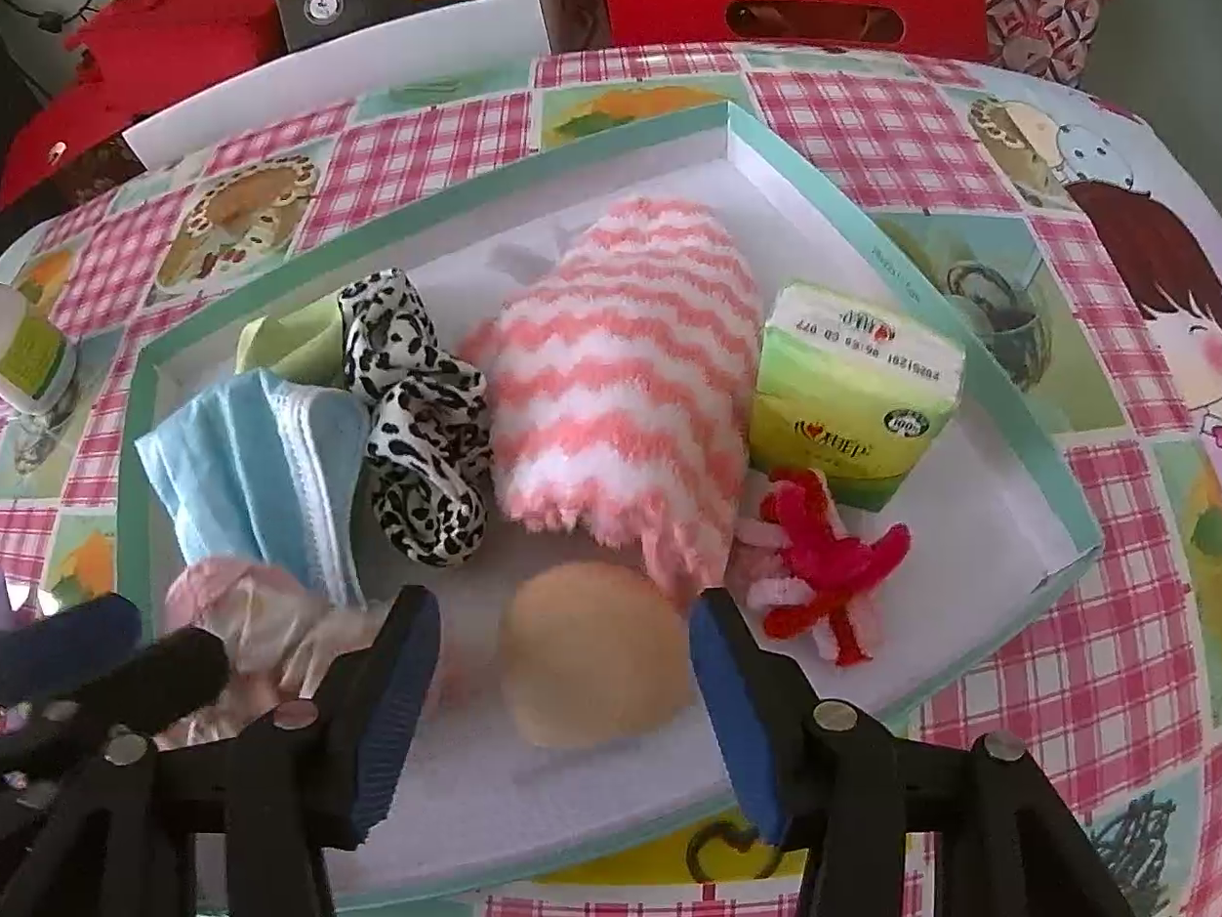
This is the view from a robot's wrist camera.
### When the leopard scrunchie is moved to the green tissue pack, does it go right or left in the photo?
Right.

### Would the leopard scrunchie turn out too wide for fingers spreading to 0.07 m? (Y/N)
N.

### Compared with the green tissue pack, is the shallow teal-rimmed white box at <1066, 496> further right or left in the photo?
Right.

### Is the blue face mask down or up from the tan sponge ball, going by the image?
Up.

